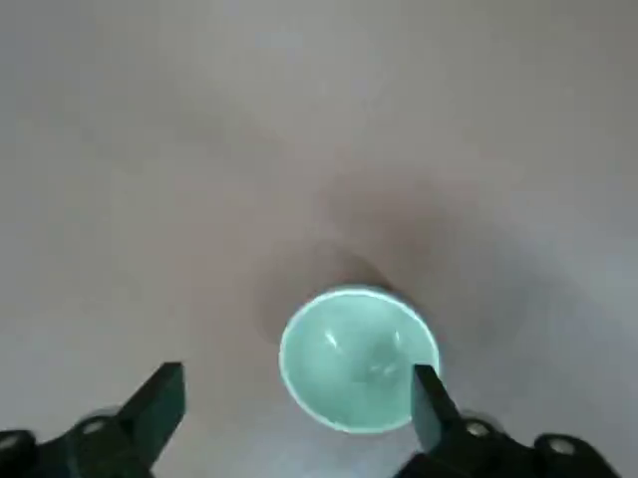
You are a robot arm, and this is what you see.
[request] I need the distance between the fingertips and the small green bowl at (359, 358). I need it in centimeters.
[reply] 20.6
